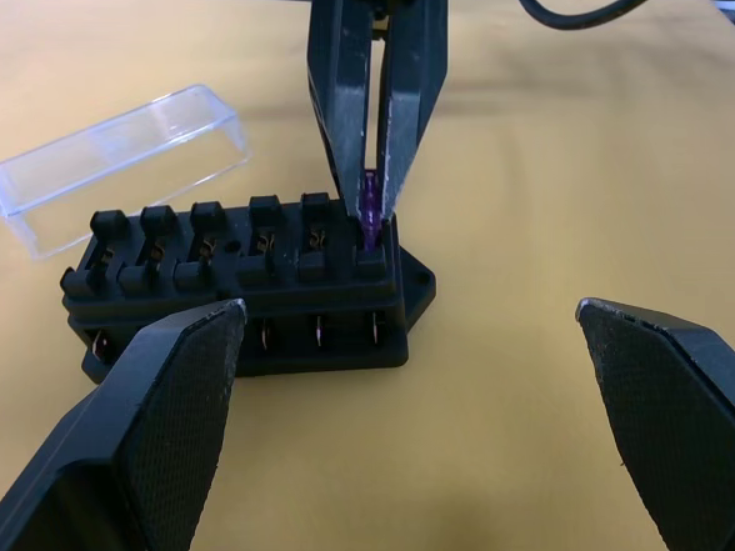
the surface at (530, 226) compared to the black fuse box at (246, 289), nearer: The black fuse box at (246, 289)
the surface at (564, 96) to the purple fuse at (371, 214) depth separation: 10.4 centimetres
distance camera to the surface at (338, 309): 13.1 centimetres
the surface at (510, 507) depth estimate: 11.7 centimetres
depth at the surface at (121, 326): 13.8 centimetres
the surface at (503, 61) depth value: 25.8 centimetres
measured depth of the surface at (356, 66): 12.3 centimetres
